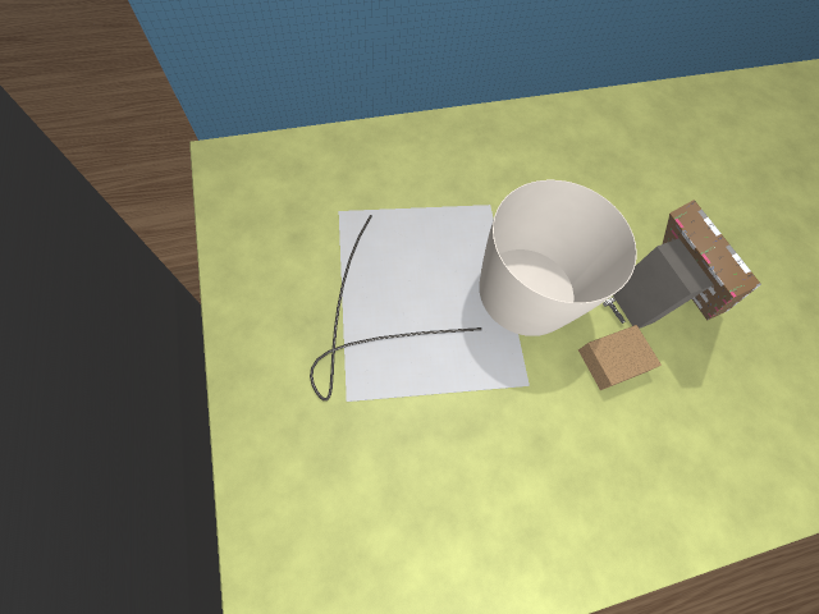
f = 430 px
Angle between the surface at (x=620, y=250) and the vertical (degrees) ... 4
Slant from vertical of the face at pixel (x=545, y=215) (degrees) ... 6
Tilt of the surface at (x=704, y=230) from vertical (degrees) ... 57
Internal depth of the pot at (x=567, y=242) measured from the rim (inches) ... 6.0
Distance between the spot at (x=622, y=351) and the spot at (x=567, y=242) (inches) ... 7.2
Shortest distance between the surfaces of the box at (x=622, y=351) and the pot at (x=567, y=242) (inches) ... 1.5
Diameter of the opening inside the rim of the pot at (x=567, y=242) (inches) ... 7.2
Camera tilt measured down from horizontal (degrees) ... 66
